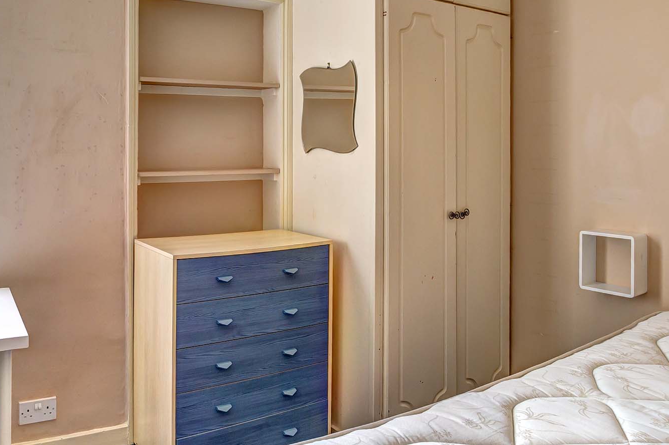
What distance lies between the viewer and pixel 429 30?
2.63 meters

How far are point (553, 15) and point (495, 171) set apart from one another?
2.51ft

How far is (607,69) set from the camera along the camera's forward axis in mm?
2753

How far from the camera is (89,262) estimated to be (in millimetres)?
2441

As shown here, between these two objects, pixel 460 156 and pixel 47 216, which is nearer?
pixel 47 216

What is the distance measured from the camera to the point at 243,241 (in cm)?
257

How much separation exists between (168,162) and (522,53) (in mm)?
1788

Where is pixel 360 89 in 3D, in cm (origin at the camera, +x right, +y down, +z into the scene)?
(10, -56, 253)

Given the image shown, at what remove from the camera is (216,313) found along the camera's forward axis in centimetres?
228

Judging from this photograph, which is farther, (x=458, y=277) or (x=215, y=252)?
(x=458, y=277)

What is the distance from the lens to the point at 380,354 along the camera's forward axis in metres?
2.59

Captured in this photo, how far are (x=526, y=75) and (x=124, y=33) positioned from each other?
191 cm

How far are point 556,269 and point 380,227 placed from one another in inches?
37.7

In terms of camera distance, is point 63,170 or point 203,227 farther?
point 203,227

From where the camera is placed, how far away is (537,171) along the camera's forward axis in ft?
9.88

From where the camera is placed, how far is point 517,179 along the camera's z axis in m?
3.09

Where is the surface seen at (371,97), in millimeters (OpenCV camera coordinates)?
(146, -517, 2480)

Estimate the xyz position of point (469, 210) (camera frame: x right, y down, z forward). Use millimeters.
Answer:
(606, -63, 2882)

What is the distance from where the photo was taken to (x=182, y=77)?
270cm

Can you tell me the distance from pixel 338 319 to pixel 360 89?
1015 millimetres

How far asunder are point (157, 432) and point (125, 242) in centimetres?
78
